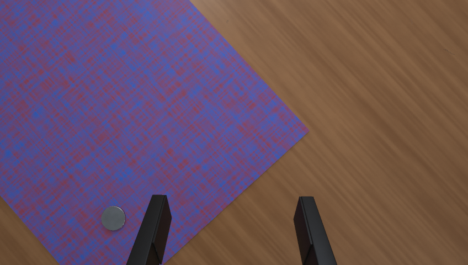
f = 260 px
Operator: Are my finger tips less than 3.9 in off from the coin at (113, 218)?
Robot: Nope
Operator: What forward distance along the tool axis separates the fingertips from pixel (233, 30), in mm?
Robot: 143 mm
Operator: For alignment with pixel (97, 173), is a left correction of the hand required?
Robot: Yep
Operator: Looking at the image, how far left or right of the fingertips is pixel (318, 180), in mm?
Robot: Right 69 mm
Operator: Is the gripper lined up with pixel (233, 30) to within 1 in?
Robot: Nope
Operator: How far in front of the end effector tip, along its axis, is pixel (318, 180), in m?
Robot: 0.064 m
